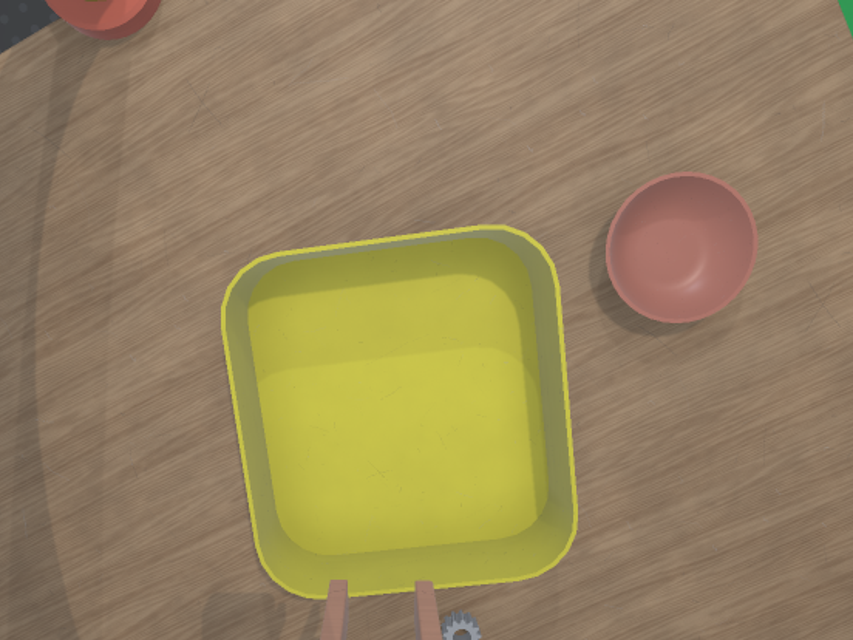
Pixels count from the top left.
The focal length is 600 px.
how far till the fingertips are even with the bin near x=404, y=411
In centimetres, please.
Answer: Approximately 31 cm.
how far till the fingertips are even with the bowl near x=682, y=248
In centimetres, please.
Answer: Approximately 31 cm.
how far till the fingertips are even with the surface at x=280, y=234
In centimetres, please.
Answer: Approximately 31 cm.
